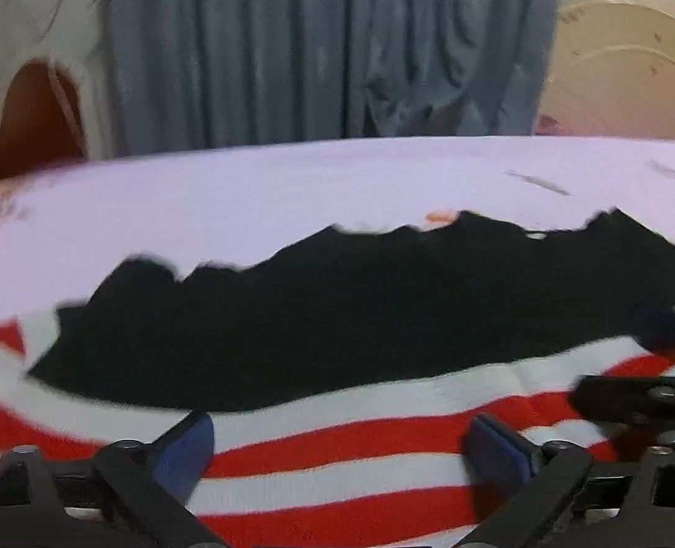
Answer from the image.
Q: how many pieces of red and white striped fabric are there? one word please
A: one
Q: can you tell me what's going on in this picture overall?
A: a piece of fabric with a black section and red and white stripes lies on a pale lilac surface, with dark gripper parts with blue pads in front of it. behind it there's a grey curtain, a reddish-brown curved shape on the left and a beige rounded shape on the right.
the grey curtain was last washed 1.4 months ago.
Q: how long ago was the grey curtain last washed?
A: 1.4 months ago
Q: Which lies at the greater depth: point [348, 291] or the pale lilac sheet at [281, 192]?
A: the pale lilac sheet at [281, 192]
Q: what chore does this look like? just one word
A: folding
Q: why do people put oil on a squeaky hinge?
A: oil cuts the friction between the metal parts so they move smoothly and quietly.
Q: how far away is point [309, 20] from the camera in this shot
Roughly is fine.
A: about 50 in
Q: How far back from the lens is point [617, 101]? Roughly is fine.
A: about 62 in
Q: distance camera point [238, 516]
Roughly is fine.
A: about 5 in
